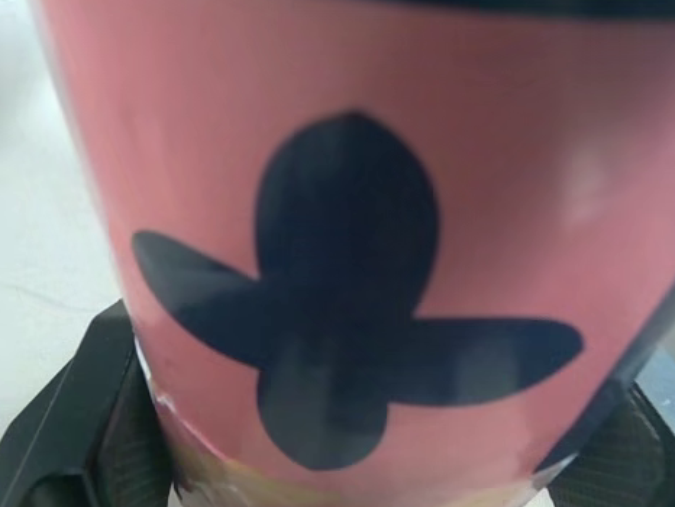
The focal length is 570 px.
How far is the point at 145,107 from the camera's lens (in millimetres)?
45

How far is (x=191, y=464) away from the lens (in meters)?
0.062

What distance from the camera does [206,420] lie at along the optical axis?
0.055 m

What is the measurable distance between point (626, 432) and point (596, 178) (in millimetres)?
35

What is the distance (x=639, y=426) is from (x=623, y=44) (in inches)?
1.68

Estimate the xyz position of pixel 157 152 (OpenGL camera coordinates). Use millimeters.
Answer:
(-15, 8, -47)

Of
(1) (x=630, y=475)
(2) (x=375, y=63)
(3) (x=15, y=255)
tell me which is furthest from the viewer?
(3) (x=15, y=255)

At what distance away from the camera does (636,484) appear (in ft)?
0.206

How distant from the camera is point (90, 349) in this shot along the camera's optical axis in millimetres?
65

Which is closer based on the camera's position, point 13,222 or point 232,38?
point 232,38

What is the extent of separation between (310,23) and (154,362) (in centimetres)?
3.7

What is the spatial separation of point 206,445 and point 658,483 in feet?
0.155

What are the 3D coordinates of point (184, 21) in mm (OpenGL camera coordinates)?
(-11, 16, -40)

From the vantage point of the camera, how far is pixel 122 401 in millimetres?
59

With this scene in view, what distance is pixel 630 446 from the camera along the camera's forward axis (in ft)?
0.208

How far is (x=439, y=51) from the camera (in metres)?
0.038

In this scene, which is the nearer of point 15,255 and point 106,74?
point 106,74

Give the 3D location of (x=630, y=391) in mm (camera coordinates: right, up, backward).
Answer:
(33, -16, -66)

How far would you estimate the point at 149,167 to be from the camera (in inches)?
1.90

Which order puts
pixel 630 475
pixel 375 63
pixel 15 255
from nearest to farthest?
1. pixel 375 63
2. pixel 630 475
3. pixel 15 255
